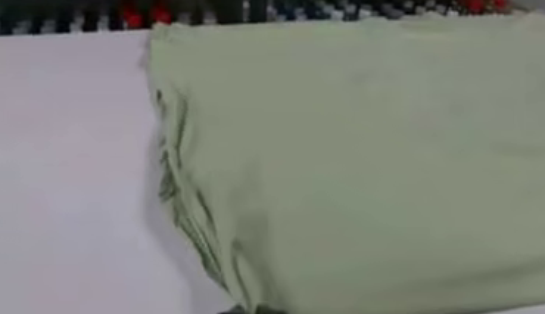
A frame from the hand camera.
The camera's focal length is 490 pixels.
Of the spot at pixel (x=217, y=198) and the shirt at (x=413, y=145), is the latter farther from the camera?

Yes.

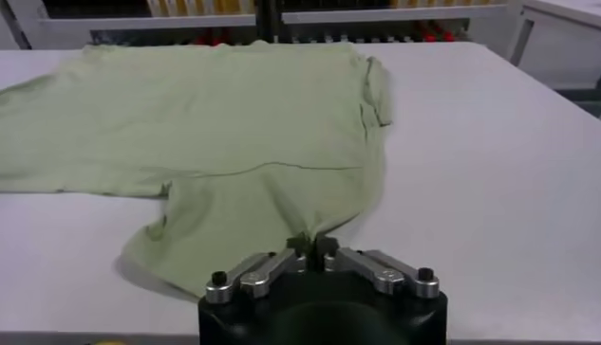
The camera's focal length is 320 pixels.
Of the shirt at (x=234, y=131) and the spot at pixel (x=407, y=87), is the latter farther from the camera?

Yes.

